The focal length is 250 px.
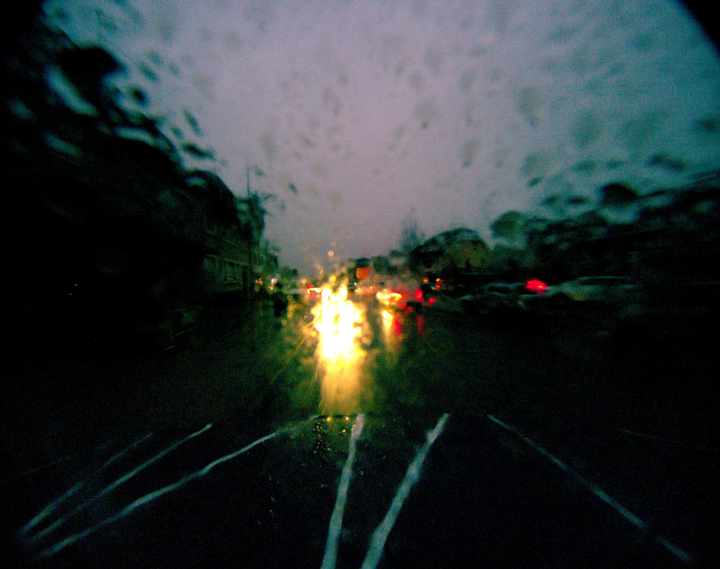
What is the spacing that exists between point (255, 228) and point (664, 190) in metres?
39.7

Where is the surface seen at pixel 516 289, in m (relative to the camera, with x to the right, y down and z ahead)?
(6.38, 0.08, 10.40)

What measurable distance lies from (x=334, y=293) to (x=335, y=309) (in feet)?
4.39

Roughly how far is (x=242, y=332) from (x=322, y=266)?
66.0m

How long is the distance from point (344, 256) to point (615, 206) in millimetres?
34136

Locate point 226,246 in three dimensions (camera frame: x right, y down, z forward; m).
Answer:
(-9.91, -2.98, 18.58)

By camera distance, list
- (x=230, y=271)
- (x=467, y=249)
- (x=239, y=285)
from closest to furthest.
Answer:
(x=230, y=271) → (x=239, y=285) → (x=467, y=249)

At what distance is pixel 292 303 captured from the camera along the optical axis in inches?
678

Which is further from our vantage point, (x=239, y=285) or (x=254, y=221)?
(x=239, y=285)

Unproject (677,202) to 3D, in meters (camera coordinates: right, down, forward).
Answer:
(29.54, -7.95, 23.65)

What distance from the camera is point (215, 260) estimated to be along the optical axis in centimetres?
1636

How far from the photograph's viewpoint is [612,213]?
29.6 m

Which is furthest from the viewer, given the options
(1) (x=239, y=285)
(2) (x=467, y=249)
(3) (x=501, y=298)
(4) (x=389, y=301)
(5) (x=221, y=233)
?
(2) (x=467, y=249)

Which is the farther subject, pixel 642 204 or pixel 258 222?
pixel 642 204

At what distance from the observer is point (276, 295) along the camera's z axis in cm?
1171

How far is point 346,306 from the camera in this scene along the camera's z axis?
67.4 ft

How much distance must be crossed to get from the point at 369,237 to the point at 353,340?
1246 inches

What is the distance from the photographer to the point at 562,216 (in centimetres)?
836

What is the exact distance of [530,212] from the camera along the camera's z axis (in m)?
8.79

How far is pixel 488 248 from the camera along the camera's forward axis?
4746 centimetres

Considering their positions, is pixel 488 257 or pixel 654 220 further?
pixel 488 257

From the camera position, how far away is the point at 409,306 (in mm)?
13330

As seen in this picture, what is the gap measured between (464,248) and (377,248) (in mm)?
18159
